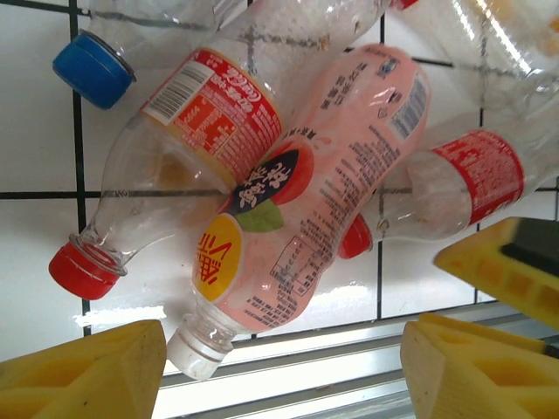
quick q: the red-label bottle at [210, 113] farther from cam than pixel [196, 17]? Nope
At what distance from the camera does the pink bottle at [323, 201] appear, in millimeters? About 175 millimeters
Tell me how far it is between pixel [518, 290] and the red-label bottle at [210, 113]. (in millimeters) About 147 millimeters
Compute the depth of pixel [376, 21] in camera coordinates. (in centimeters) About 24.6 centimeters
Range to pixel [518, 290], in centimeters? About 13.6 centimeters
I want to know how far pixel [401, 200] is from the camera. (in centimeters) About 26.4 centimeters
